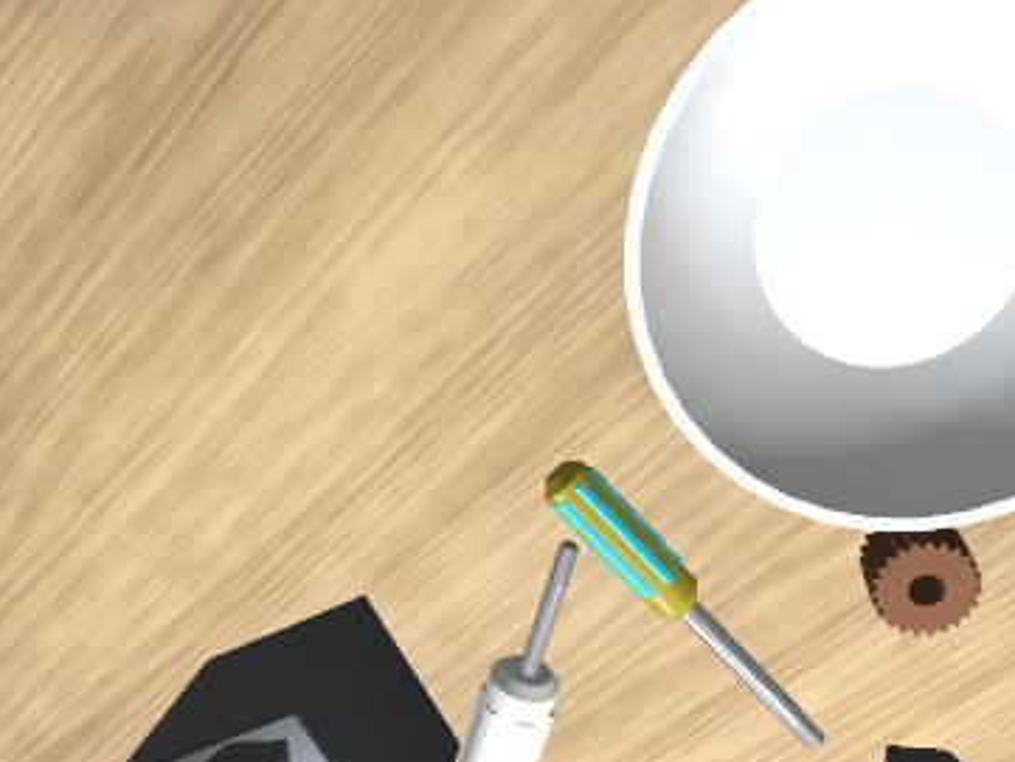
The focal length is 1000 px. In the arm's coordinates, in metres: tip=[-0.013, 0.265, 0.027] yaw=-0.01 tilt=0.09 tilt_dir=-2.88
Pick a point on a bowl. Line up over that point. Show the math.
Bowl: pixel (937, 234)
Where the gripper would land: (634, 434)
Gap right in the image: about 0.064 m
Gap up in the image: about 0.049 m
Image right, in the arm's axes = (cos(yaw), sin(yaw)) = (cos(-0.01), sin(-0.01)) = (1.000, -0.010)
Image up, in the arm's axes = (-sin(yaw), cos(yaw)) = (0.010, 1.000)
Move = gap right * image right + gap up * image up = 0.064 * (1.000, -0.010) + 0.049 * (0.010, 1.000) = (0.064, 0.048) m
New position = tip + move = (-0.013, 0.265) + (0.064, 0.048) = (0.051, 0.313) m
Length of the move = sqrt(0.064^2 + 0.048^2) = 0.080 m
Lined up before moving (within 0.02 m)? 0.080 >= 0.02, so no
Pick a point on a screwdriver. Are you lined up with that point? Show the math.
Screwdriver: pixel (659, 580)
Where the gripper would land: (634, 434)
Gap right in the image: about 0.007 m
Gap up in the image: about -0.033 m
Image right, in the arm's axes = (cos(yaw), sin(yaw)) = (cos(-0.01), sin(-0.01)) = (1.000, -0.010)
Image up, in the arm's axes = (-sin(yaw), cos(yaw)) = (0.010, 1.000)
Move = gap right * image right + gap up * image up = 0.007 * (1.000, -0.010) + (-0.033) * (0.010, 1.000) = (0.007, -0.033) m
New position = tip + move = (-0.013, 0.265) + (0.007, -0.033) = (-0.006, 0.232) m
Length of the move = sqrt(0.007^2 + (-0.033)^2) = 0.034 m
Lined up (within 0.02 m)? 0.034 >= 0.02, so no
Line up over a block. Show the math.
Block: pixel (341, 760)
Where the gripper would land: (634, 434)
Gap right in the image: about -0.063 m
Gap up in the image: about -0.064 m
Image right, in the arm's axes = (cos(yaw), sin(yaw)) = (cos(-0.01), sin(-0.01)) = (1.000, -0.010)
Image up, in the arm's axes = (-sin(yaw), cos(yaw)) = (0.010, 1.000)
Move = gap right * image right + gap up * image up = -0.063 * (1.000, -0.010) + (-0.064) * (0.010, 1.000) = (-0.064, -0.063) m
New position = tip + move = (-0.013, 0.265) + (-0.064, -0.063) = (-0.077, 0.202) m
Length of the move = sqrt((-0.064)^2 + (-0.063)^2) = 0.090 m
Lined up before moving (within 0.02 m)? 0.090 >= 0.02, so no
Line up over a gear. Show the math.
Gear: pixel (929, 594)
Where the gripper would land: (634, 434)
Gap right in the image: about 0.071 m
Gap up in the image: about -0.033 m
Image right, in the arm's axes = (cos(yaw), sin(yaw)) = (cos(-0.01), sin(-0.01)) = (1.000, -0.010)
Image up, in the arm's axes = (-sin(yaw), cos(yaw)) = (0.010, 1.000)
Move = gap right * image right + gap up * image up = 0.071 * (1.000, -0.010) + (-0.033) * (0.010, 1.000) = (0.071, -0.034) m
New position = tip + move = (-0.013, 0.265) + (0.071, -0.034) = (0.058, 0.231) m
Length of the move = sqrt(0.071^2 + (-0.034)^2) = 0.079 m
Lined up before moving (within 0.02 m)? 0.079 >= 0.02, so no
